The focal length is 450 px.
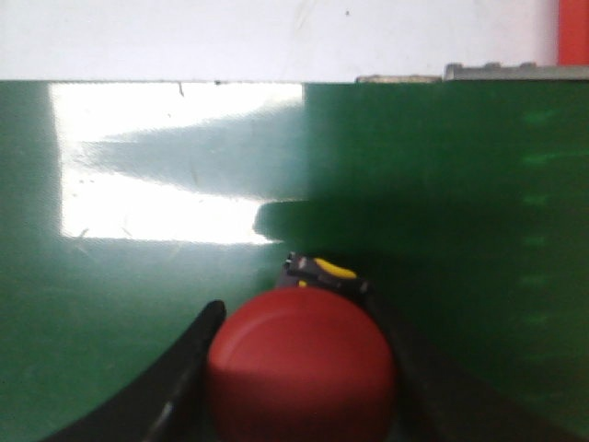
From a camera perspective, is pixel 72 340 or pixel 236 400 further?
pixel 72 340

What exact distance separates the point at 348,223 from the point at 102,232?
95mm

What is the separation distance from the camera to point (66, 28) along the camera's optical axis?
0.251m

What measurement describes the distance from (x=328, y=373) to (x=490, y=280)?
4.63 inches

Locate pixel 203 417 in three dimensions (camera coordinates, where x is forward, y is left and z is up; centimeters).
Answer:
(6.7, 1.3, -3.0)

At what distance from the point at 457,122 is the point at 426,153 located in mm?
17

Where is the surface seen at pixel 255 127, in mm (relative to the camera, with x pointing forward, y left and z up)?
(175, 14, 32)

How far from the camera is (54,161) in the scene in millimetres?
177

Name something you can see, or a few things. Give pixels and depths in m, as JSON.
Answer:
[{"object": "red button", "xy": [301, 366], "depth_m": 0.077}]

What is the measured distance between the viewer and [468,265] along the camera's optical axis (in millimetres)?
172

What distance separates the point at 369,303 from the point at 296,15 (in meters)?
0.193

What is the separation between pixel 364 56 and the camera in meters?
0.245

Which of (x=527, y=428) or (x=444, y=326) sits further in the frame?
(x=444, y=326)

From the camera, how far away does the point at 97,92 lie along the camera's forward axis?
0.177 m

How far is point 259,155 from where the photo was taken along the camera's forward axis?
0.175 meters

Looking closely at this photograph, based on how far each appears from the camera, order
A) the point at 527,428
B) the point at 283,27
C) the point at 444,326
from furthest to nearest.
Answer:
the point at 283,27 > the point at 444,326 > the point at 527,428

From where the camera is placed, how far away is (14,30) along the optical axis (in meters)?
0.252

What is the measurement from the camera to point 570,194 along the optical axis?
0.563ft
